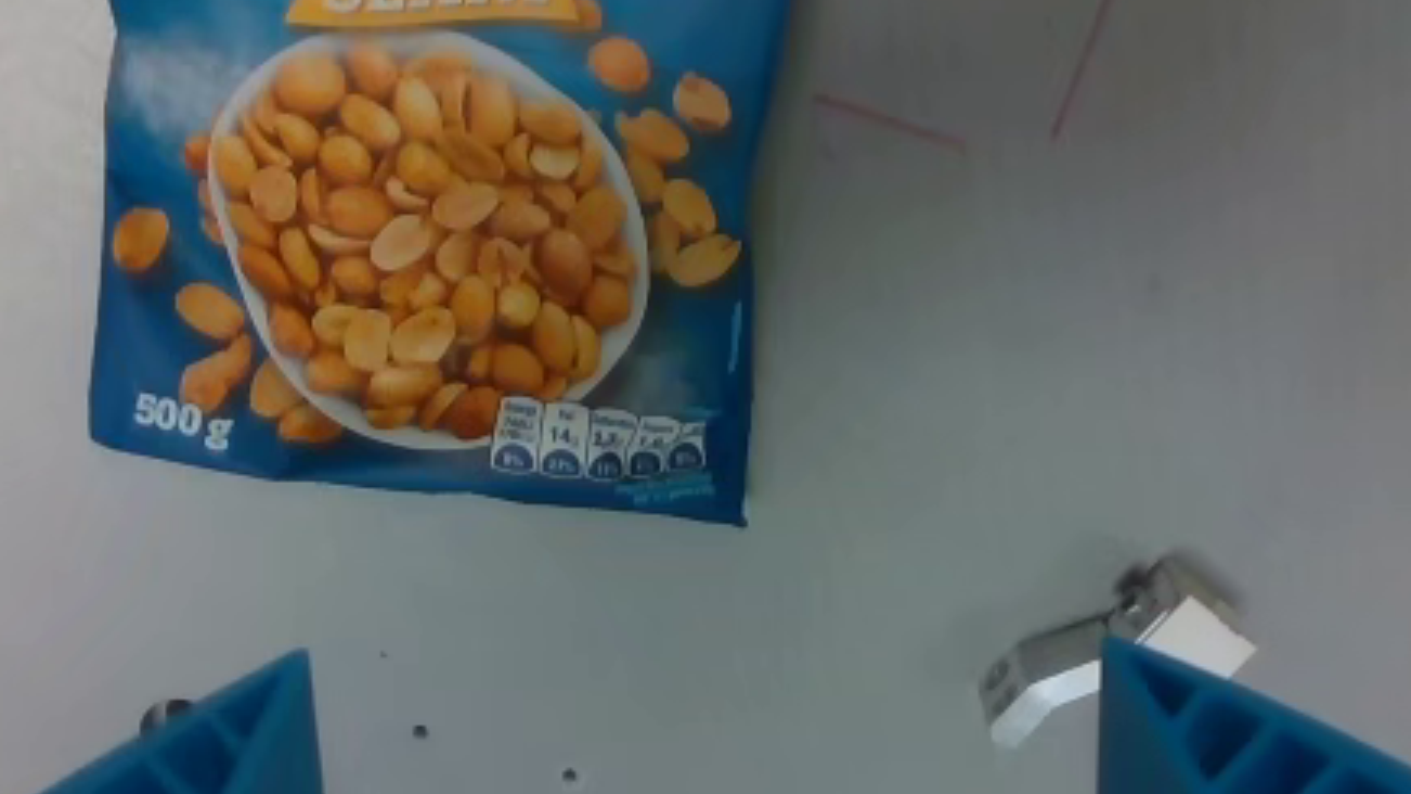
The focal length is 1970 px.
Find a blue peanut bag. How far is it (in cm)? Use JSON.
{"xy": [453, 4], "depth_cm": 32.2}
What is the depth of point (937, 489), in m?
0.382
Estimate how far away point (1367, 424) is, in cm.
37.7
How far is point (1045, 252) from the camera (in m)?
0.363
